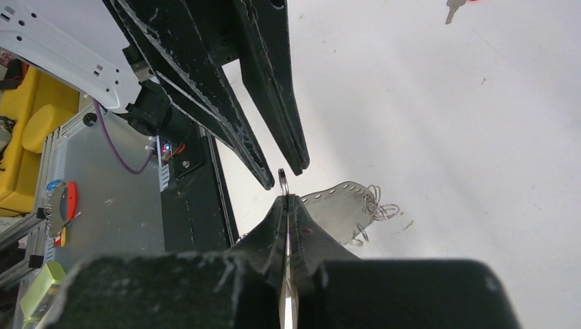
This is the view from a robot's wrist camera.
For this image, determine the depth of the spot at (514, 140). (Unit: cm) Approximately 34.4 centimeters.
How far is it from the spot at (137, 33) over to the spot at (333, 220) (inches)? About 13.1 inches, straight-line.
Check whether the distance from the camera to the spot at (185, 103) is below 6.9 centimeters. No.
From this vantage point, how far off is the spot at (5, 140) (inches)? About 82.7 inches.
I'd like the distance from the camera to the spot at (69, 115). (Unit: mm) Its depth is about 2210 millimeters.
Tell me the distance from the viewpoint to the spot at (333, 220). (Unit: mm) It's roughly 407 millimeters from the lens.
